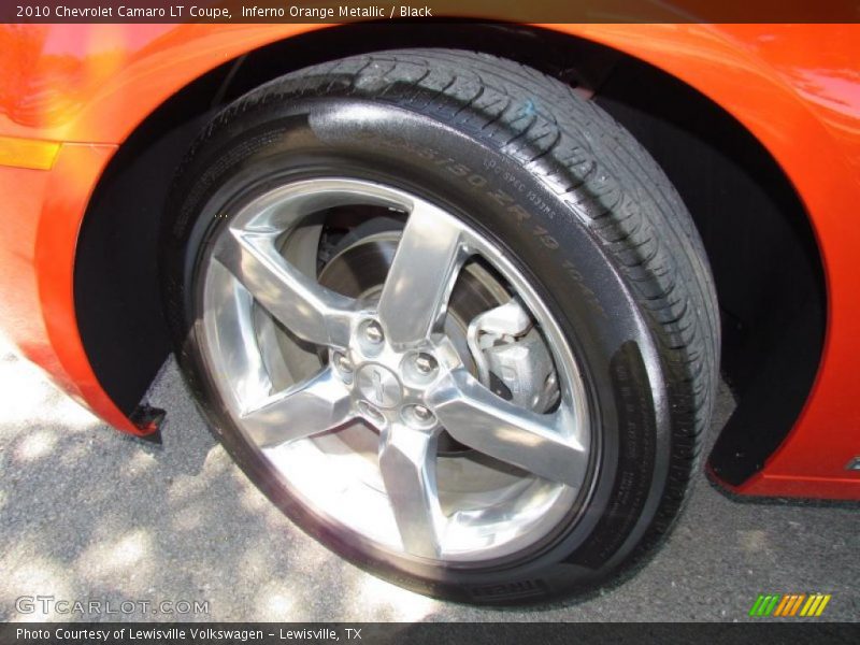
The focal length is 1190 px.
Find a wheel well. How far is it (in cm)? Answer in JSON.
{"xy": [622, 87], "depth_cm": 161.6}
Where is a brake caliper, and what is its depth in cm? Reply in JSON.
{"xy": [513, 357], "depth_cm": 151.1}
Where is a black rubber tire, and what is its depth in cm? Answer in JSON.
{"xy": [540, 226], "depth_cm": 128.7}
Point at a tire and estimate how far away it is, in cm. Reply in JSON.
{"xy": [531, 252], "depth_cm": 130.2}
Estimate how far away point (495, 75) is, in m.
1.316
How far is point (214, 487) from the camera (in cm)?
184.9
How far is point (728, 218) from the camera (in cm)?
165.8
